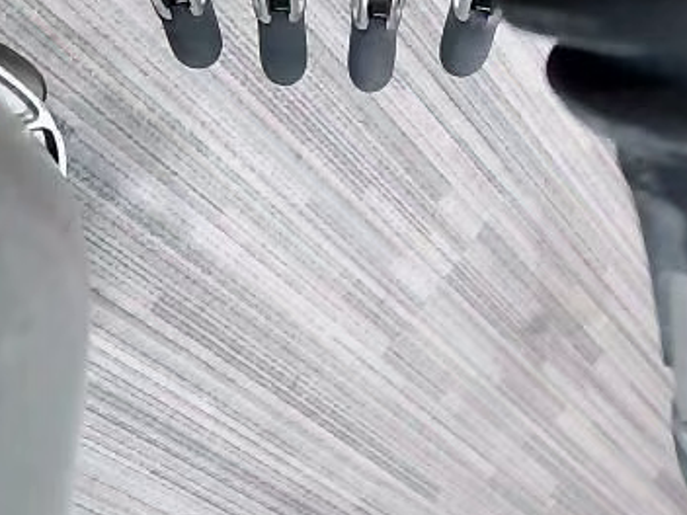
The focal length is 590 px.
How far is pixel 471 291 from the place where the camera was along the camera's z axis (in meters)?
0.83

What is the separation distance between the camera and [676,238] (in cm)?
7.9

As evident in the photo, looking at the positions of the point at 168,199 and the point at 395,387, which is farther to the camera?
the point at 395,387

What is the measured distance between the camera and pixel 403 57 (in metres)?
0.70

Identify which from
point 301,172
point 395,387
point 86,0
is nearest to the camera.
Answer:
point 86,0

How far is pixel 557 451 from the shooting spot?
0.97 m

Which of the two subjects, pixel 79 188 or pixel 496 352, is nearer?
pixel 79 188

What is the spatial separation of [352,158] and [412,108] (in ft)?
0.33

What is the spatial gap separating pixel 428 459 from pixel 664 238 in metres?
0.84

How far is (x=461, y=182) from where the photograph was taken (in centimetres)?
77.9

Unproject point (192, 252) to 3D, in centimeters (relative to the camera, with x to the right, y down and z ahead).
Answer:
(-16.6, -0.6, 65.8)

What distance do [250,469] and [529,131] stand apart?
0.57 metres

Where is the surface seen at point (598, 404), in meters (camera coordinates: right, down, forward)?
(0.417, 0.239, 0.987)

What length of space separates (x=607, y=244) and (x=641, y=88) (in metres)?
0.93

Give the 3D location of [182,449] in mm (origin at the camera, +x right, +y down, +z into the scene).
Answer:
(-186, 221, 709)

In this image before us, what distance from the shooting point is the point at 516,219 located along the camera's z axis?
2.724 ft

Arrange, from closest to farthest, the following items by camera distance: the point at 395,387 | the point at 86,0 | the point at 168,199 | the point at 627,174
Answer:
1. the point at 627,174
2. the point at 86,0
3. the point at 168,199
4. the point at 395,387

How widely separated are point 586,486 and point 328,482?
48.5 cm

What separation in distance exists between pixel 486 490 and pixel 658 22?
3.169 feet

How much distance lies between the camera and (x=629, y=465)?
41.53 inches

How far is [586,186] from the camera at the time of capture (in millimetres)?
868

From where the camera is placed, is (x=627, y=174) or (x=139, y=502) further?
(x=139, y=502)

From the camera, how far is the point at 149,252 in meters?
0.64
